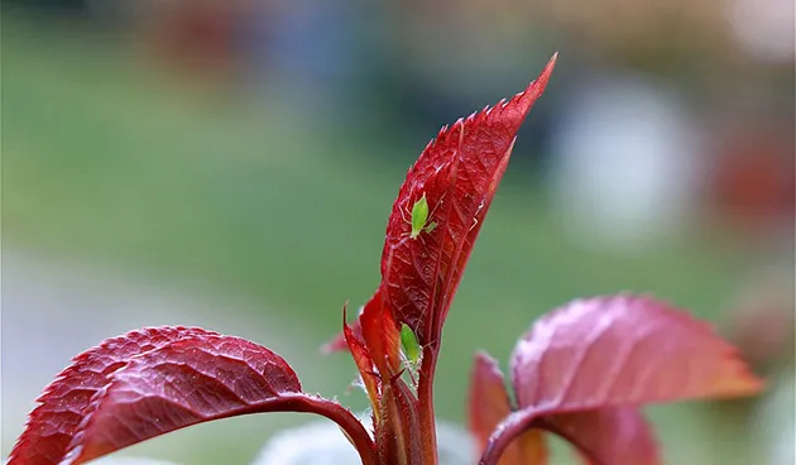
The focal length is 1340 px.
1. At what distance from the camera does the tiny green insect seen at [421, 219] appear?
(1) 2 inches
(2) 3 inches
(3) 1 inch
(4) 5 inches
2
